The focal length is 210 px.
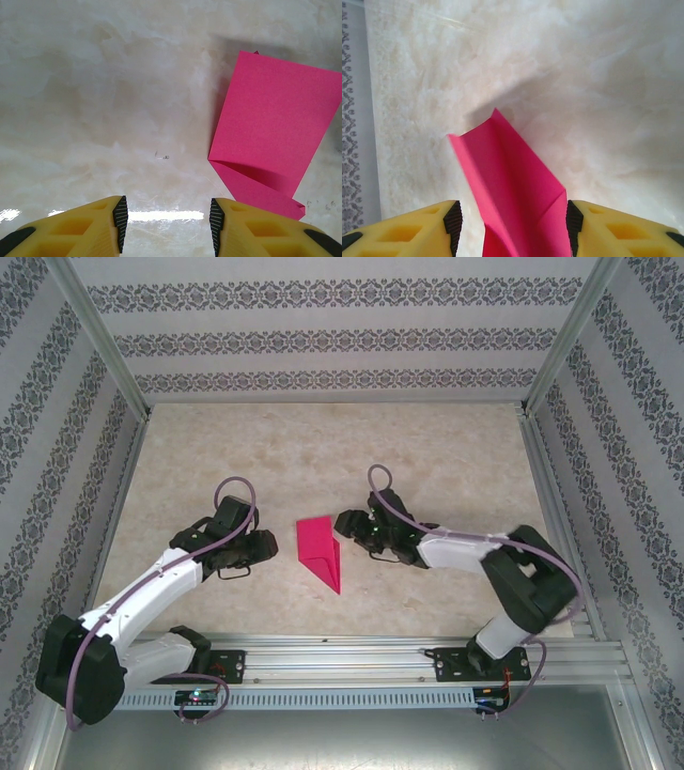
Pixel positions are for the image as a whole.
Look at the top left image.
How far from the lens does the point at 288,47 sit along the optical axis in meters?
0.221

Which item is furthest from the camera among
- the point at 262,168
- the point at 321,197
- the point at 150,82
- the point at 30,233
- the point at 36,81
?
the point at 321,197

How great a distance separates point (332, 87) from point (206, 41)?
0.363 ft

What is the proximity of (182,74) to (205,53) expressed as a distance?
0.101 ft

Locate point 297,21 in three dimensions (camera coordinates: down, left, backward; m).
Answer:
(-0.116, -0.140, -0.223)

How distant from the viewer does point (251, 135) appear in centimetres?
19.0

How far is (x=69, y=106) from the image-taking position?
0.153m

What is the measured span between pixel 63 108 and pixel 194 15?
0.133 meters

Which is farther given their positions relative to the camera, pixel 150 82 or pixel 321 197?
pixel 321 197

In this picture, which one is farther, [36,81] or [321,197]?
[321,197]

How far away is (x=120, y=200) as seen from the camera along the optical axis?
0.085 meters

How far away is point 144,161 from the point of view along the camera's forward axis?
0.581 feet

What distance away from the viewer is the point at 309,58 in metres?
0.233

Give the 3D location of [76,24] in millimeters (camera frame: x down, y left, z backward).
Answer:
(-76, 66, -150)

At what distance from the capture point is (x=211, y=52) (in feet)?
0.623

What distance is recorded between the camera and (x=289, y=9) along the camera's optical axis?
0.713 ft

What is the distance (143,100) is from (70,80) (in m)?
0.056
